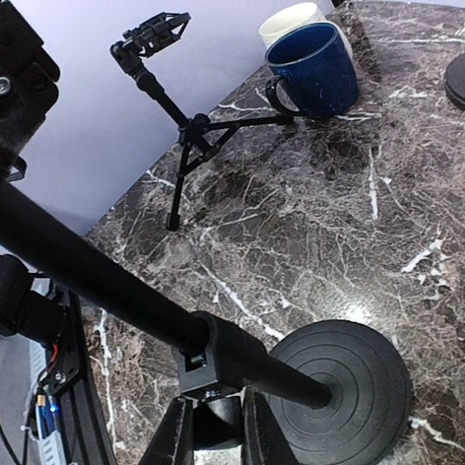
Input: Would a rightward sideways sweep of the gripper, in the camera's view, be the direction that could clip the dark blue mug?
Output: Yes.
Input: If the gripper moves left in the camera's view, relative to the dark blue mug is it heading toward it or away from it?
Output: Away from it.
